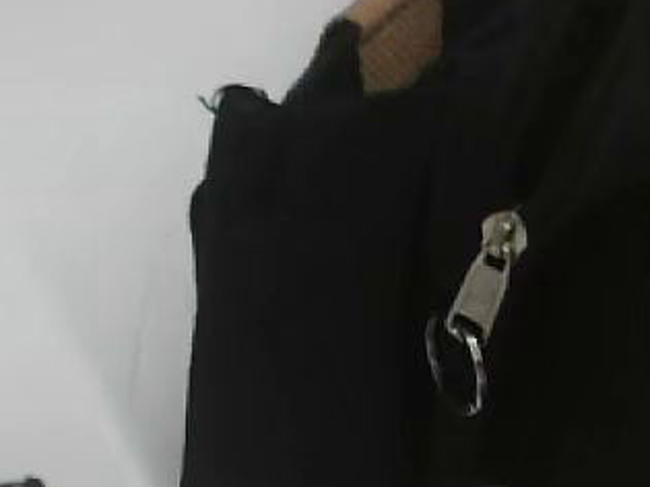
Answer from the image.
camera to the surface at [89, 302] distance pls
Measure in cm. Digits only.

33.3

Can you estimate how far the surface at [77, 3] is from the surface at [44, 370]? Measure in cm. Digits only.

18.9

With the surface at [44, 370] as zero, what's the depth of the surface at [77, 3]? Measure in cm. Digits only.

12.1

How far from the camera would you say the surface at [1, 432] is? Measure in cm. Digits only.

30.0

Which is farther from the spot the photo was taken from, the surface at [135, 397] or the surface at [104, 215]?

surface at [104, 215]

